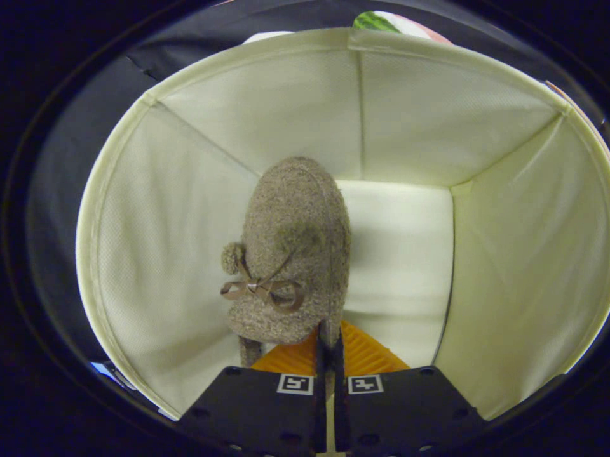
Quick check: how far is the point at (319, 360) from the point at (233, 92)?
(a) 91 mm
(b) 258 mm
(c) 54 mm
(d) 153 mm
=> (d) 153 mm
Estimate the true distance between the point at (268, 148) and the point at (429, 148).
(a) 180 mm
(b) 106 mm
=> (b) 106 mm
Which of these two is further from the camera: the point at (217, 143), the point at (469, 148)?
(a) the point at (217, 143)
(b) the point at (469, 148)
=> (a) the point at (217, 143)
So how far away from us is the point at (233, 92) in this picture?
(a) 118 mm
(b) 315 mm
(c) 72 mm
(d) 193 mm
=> (c) 72 mm
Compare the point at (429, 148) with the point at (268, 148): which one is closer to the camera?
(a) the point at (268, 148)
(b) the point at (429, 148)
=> (b) the point at (429, 148)
